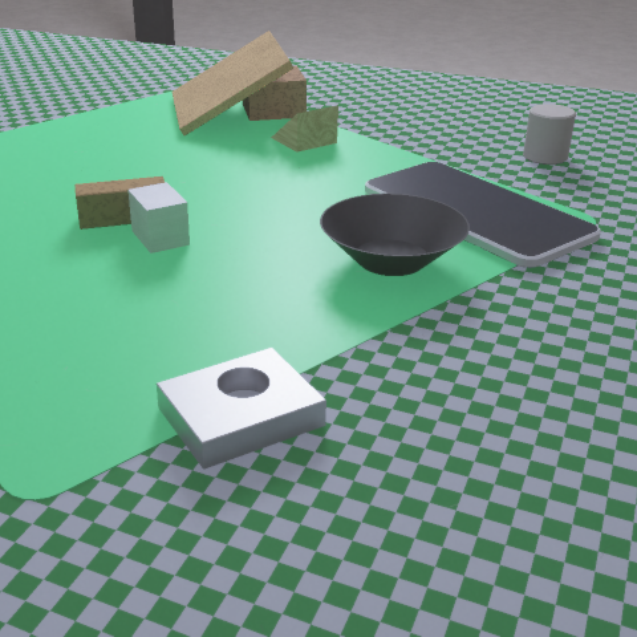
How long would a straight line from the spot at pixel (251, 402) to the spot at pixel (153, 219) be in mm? 197
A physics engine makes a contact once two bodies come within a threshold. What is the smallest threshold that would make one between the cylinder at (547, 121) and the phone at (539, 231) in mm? 74
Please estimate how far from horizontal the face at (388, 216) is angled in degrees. 47
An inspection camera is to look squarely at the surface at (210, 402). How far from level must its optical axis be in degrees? 90
